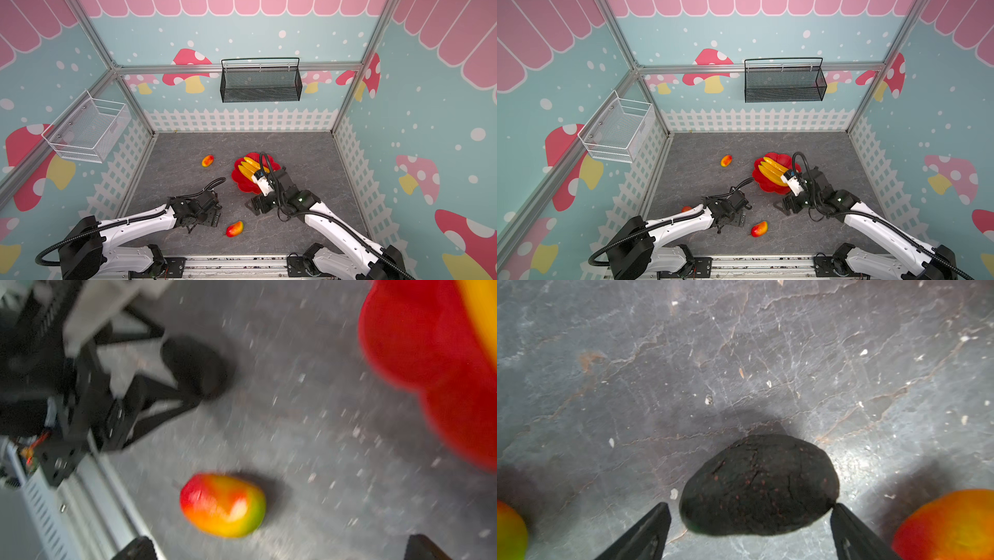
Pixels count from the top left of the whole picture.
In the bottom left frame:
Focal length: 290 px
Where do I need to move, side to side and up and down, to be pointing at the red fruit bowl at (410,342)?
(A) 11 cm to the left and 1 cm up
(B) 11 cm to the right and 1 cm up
B

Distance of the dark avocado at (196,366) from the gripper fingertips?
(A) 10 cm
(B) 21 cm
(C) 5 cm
B

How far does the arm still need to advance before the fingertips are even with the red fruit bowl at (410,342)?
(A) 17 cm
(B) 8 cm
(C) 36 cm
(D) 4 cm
A

